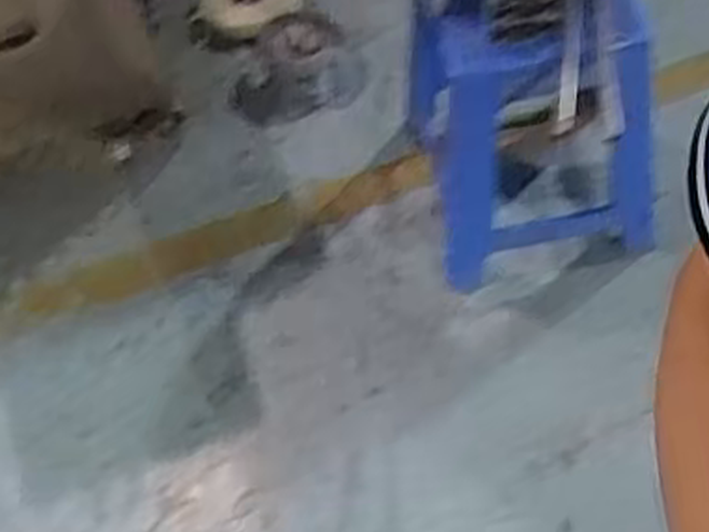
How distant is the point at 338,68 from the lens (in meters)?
1.943

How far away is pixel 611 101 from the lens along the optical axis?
1386 mm

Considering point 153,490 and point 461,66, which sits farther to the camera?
point 153,490

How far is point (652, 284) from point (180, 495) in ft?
2.553

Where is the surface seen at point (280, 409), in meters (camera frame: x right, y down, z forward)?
(-0.110, 0.219, 1.693)

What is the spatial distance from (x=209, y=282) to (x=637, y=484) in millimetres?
756

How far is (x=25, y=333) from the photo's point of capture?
71.16 inches

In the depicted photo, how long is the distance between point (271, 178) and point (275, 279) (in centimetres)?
28.3

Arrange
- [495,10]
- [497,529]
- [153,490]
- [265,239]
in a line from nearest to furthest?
[495,10] < [497,529] < [153,490] < [265,239]

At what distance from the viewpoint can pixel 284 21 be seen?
199.2cm

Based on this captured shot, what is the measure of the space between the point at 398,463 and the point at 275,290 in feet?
1.185

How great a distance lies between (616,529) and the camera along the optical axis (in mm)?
1460

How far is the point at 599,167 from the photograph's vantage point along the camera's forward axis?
177.9cm

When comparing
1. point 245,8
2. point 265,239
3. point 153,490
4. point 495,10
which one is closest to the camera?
point 495,10

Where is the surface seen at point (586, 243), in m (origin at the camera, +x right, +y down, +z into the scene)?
(0.364, -0.035, 1.681)

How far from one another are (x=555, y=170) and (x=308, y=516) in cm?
67.2

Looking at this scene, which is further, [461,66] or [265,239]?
[265,239]

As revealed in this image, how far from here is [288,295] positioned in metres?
1.794

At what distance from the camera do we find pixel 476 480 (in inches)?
63.61

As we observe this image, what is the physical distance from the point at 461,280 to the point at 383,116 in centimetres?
41.5

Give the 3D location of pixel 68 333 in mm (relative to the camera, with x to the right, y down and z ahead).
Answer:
(-448, 105, 1786)

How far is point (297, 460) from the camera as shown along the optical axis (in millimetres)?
1648
